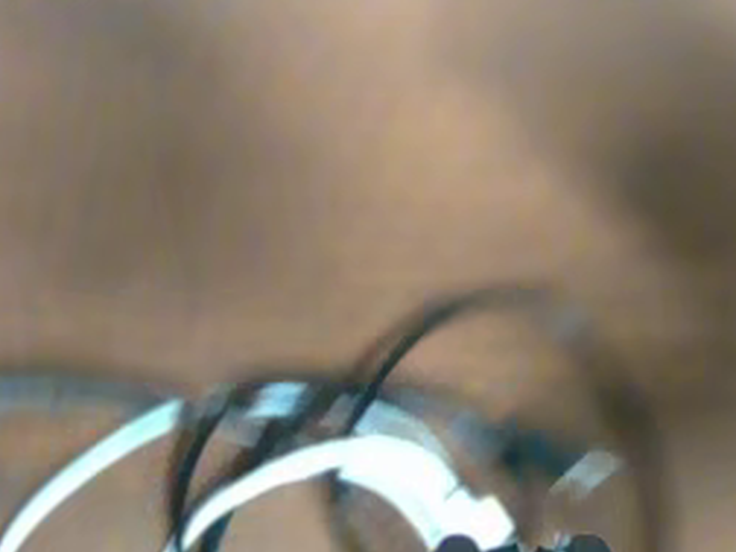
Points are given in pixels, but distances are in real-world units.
| distance the spot at pixel <255, 343> to the spot at pixel <684, 33> | 0.233 m |
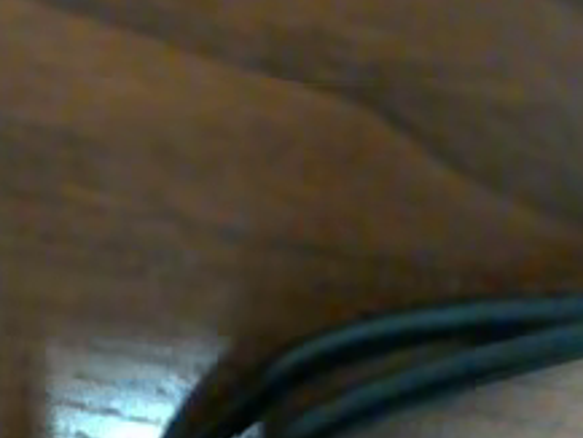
| distance the spot at pixel <237, 240> to the spot at pixel <565, 224> | 0.032 m |
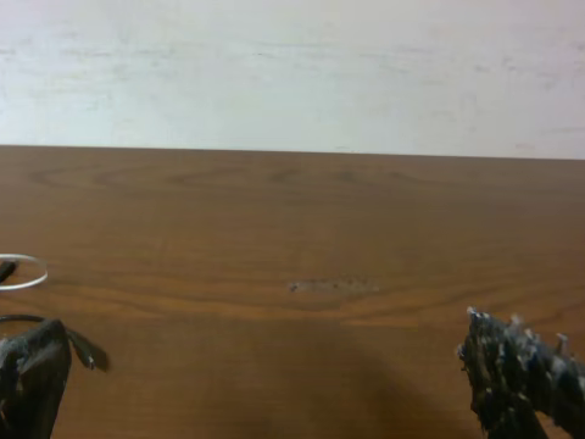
| distance the spot at pixel <243, 103> to the spot at pixel <221, 154> | 0.083 m |
